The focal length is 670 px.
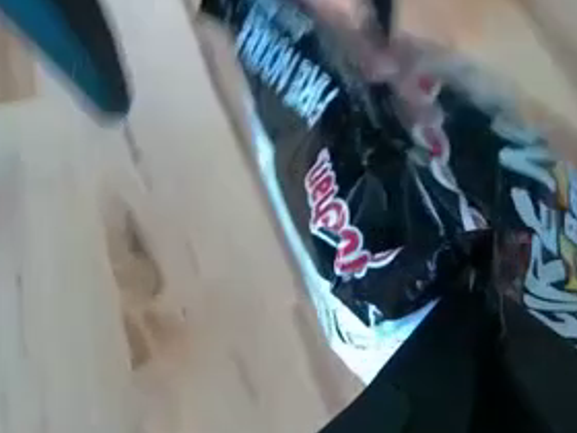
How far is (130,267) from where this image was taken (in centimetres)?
20.7

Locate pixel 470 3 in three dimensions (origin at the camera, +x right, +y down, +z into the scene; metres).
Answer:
(0.077, -0.090, 0.272)

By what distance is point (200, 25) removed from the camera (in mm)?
265

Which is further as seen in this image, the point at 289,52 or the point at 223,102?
the point at 223,102

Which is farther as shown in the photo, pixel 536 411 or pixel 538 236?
pixel 538 236

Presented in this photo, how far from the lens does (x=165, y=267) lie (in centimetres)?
20.7

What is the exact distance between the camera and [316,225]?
0.118 metres

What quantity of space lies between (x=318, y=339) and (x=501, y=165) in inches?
3.59

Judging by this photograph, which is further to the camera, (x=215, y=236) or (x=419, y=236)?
(x=215, y=236)

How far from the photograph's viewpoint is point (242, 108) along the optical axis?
24.1 cm

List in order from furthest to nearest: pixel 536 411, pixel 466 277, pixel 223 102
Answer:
pixel 223 102, pixel 466 277, pixel 536 411

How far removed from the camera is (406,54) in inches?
5.32

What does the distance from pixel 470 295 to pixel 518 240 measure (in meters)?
0.018

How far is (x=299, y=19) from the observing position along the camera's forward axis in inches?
5.63

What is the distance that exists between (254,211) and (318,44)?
3.56 inches

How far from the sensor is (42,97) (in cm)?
24.5

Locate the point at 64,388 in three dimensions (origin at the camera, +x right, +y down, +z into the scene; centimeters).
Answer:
(-5.6, 4.5, 18.8)

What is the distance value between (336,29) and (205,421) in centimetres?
10.6

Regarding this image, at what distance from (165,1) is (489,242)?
205 mm

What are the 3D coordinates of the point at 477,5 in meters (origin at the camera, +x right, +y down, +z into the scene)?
(0.079, -0.089, 0.271)

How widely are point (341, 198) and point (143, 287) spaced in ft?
0.341

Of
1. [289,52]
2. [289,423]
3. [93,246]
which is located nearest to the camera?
[289,52]

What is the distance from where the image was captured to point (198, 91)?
246mm
